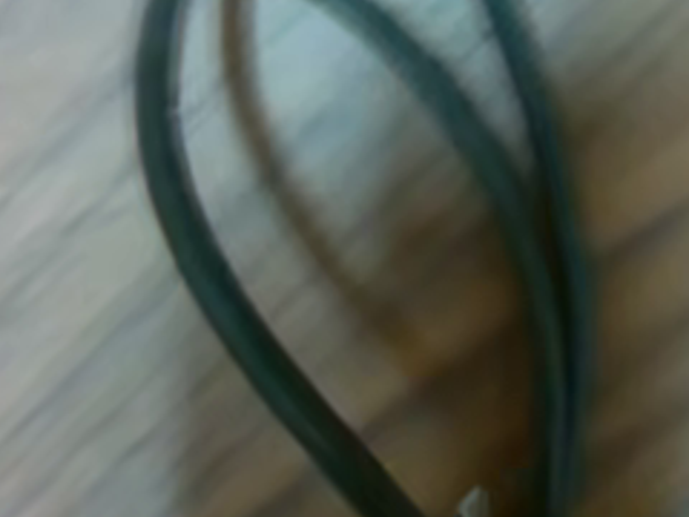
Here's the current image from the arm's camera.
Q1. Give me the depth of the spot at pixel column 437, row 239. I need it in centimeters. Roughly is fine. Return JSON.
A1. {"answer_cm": 9}

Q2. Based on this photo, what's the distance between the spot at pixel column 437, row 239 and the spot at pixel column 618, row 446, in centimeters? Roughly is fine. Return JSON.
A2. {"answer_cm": 3}

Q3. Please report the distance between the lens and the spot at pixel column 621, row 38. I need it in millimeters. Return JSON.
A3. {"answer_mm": 88}

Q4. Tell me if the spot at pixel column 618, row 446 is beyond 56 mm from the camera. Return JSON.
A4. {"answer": true}

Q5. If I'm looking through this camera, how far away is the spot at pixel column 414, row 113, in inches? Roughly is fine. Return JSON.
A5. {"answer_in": 4}

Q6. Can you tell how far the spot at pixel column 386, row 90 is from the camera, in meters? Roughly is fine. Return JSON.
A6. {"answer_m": 0.09}

